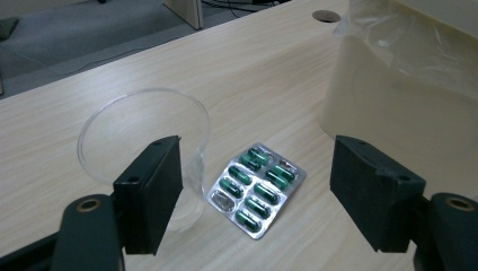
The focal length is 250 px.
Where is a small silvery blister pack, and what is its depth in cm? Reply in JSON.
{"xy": [260, 177], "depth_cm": 21.7}
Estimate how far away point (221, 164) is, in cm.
23.1
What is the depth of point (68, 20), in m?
1.735
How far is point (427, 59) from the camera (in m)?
0.139
